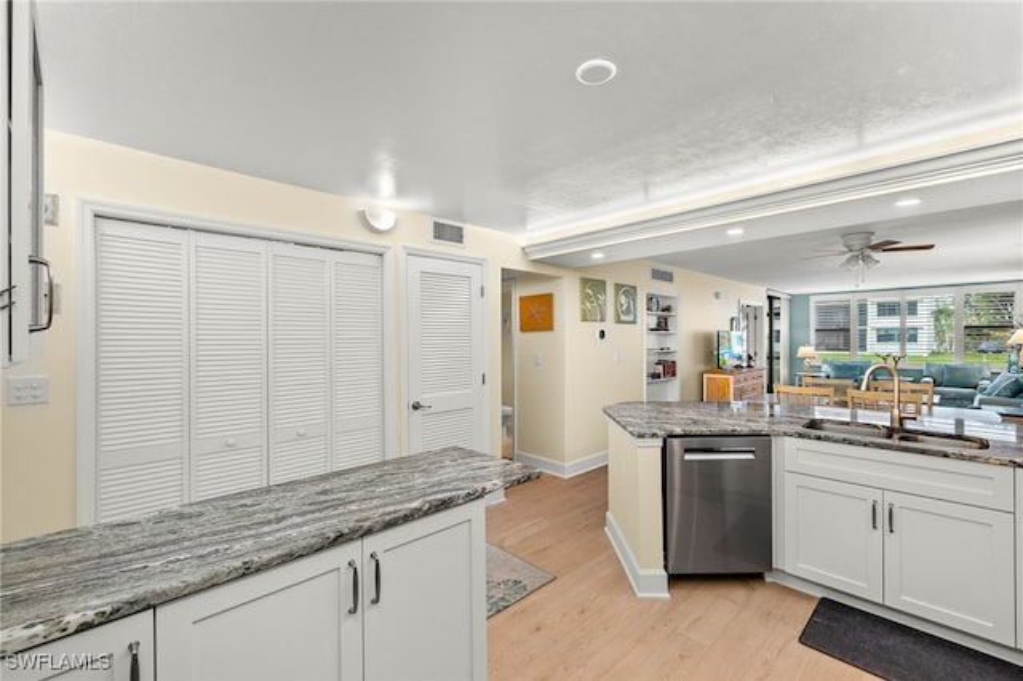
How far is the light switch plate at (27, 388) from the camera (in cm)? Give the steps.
Endpoints: (5, 390), (50, 390)
Actual size ≈ 20.0 cm
Apparent size = 50 − 5 = 45 px
Focal length ≈ 460 px
Distance from the camera = focal length × actual size ÷ apparent size = 460 × 20.0 ÷ 45 = 204.4 cm
